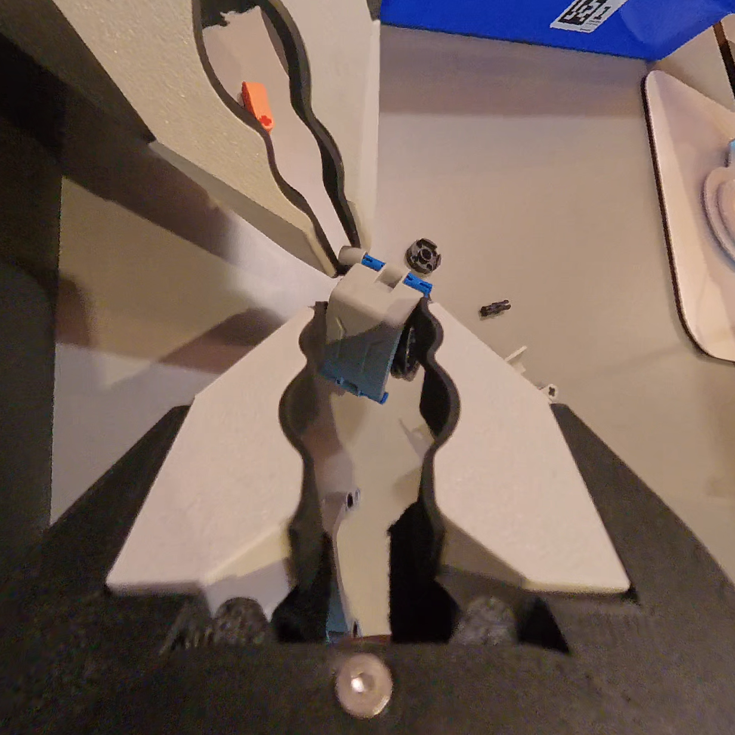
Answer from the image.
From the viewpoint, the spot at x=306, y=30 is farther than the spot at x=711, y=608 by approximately 4.8 cm.
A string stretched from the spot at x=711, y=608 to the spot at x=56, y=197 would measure 19.2 cm.
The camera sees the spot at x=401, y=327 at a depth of 13.8 cm.
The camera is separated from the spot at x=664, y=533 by 7.0 cm.
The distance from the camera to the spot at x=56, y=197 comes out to 15.4 cm.
